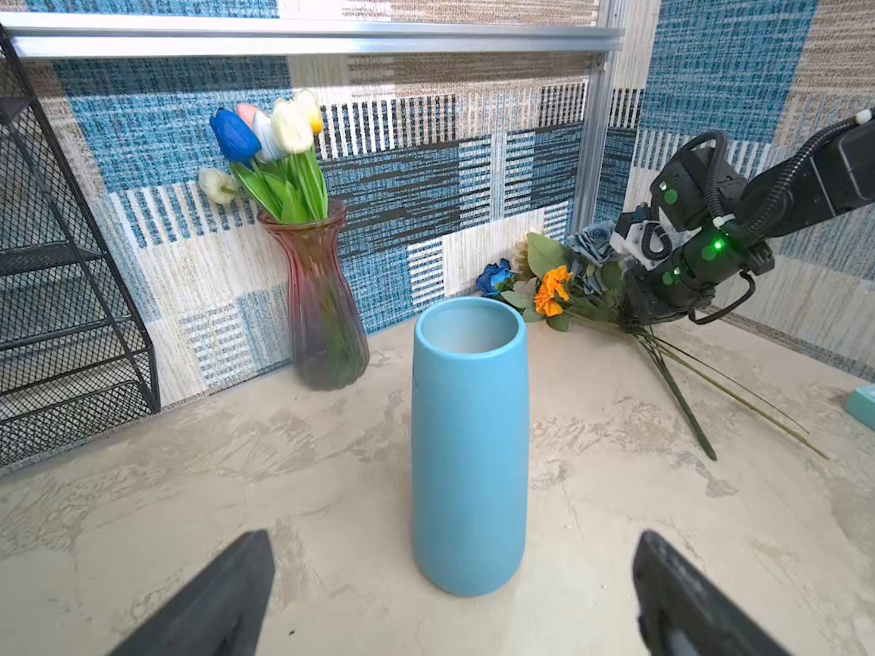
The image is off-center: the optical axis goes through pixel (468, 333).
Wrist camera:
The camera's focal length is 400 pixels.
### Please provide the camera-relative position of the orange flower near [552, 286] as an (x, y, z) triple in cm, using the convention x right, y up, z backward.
(16.0, 5.6, -61.9)

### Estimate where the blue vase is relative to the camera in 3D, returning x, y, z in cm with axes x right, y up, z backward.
(1.1, -1.7, -22.3)

